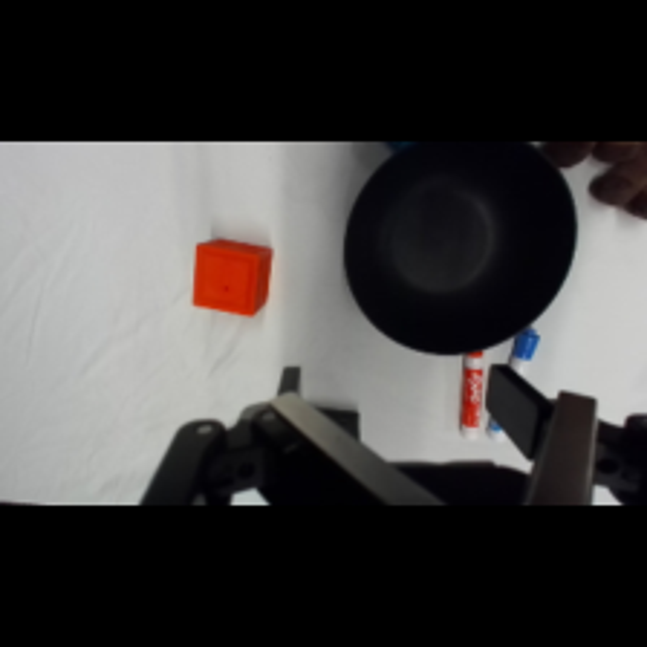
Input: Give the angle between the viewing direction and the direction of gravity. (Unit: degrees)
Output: 17 degrees.
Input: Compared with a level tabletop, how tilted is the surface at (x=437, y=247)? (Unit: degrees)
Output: 1 degree.
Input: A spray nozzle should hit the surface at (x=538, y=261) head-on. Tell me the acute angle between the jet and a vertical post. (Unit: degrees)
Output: 63 degrees.
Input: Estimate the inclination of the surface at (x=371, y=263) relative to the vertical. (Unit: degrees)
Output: 36 degrees.
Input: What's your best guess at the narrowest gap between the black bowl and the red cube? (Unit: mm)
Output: 73 mm.
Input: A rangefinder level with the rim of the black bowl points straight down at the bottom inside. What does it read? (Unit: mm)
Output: 55 mm.
